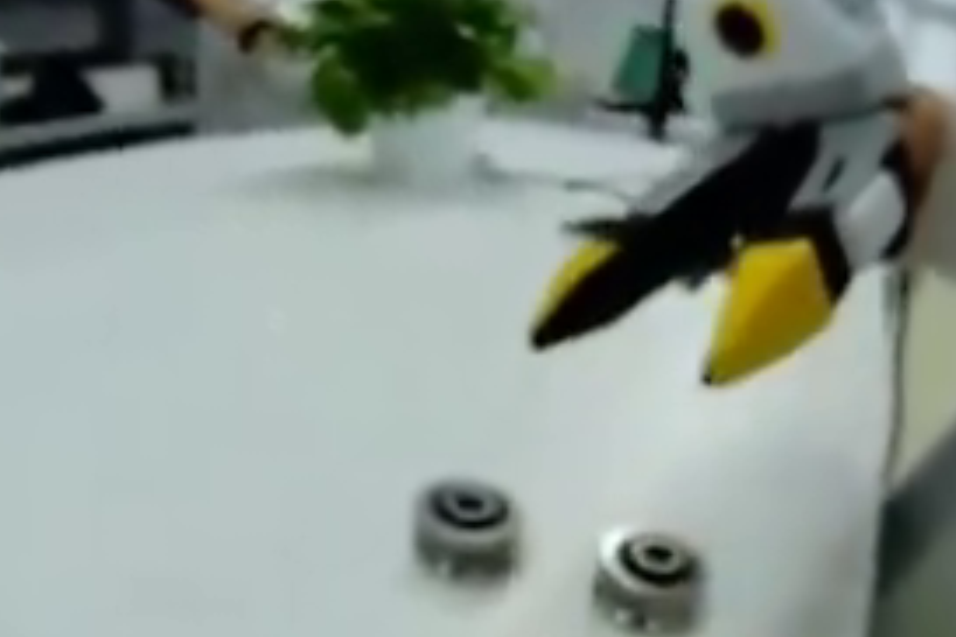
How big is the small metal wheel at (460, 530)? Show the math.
Physical size ≈ 3.9 cm
Edges: (414, 530), (520, 530)
Size in pixels = 520 - 414 = 106 px
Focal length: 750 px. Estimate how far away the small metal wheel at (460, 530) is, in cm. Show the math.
Distance = focal length · physical size / size in pixels = 750 · 3.9 / 106 = 27.6 cm
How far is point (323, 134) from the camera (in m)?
1.365
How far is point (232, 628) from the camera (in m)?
0.238
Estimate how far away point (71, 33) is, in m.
2.332
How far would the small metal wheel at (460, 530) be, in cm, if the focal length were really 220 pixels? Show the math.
Distance = focal length · physical size / size in pixels = 220 · 3.9 / 106 = 8.1 cm
